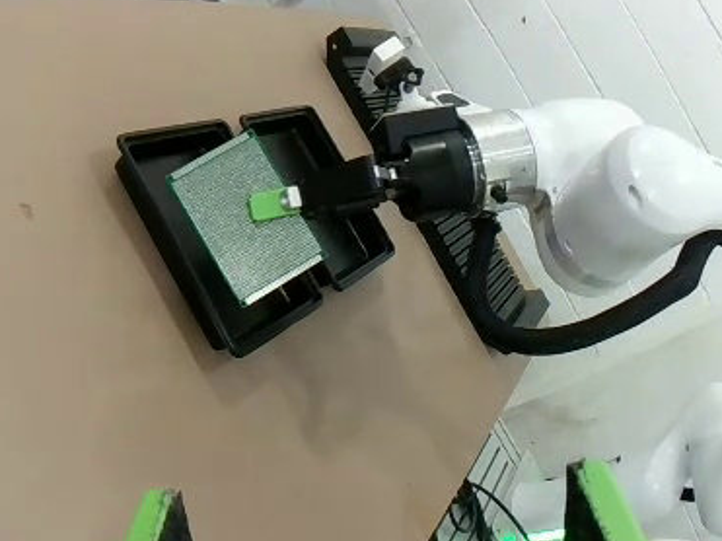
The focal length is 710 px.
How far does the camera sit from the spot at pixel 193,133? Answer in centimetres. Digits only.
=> 58.1
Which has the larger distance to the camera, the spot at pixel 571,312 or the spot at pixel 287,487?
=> spot at pixel 571,312
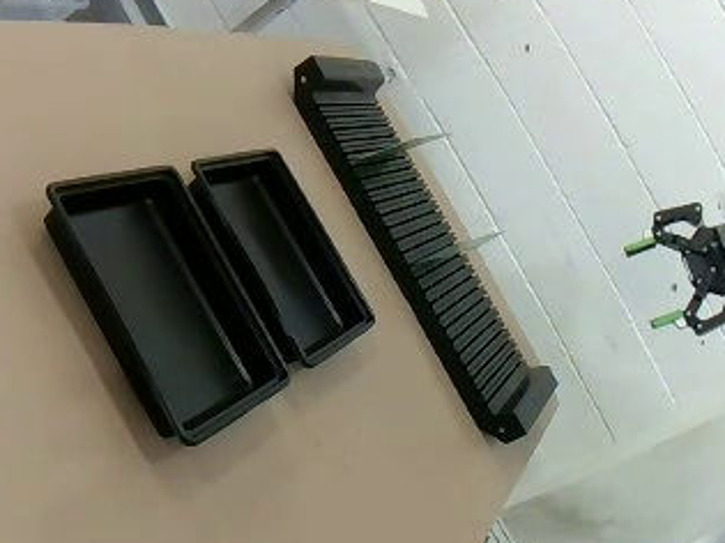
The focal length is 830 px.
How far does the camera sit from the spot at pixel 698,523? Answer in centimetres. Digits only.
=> 195.9
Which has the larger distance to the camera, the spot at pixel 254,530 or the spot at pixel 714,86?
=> spot at pixel 714,86
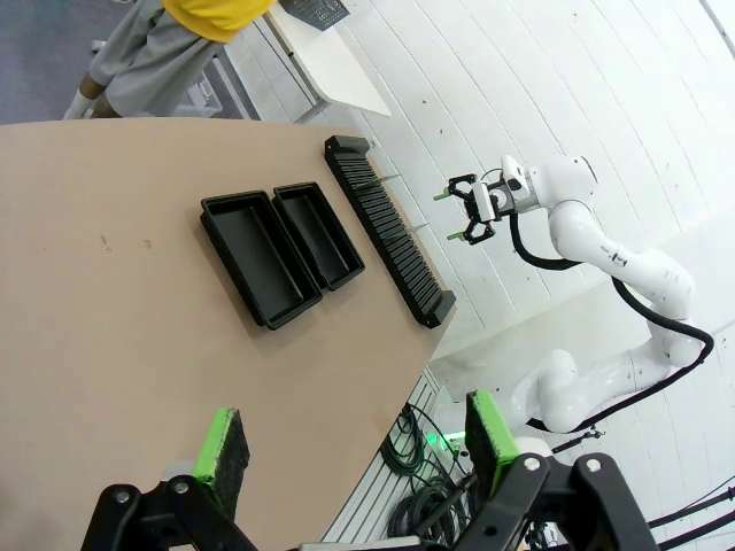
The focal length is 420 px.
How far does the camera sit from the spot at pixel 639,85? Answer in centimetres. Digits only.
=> 151.2
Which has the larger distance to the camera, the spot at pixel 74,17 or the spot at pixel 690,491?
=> spot at pixel 690,491
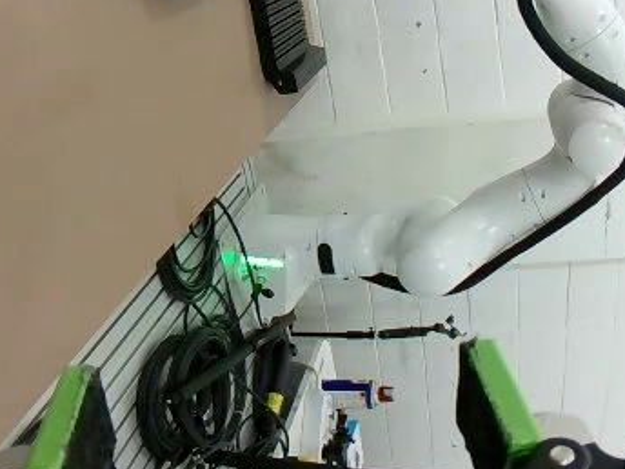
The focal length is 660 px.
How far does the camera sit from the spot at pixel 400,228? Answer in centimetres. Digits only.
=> 111.5
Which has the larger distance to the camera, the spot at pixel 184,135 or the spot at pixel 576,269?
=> spot at pixel 576,269
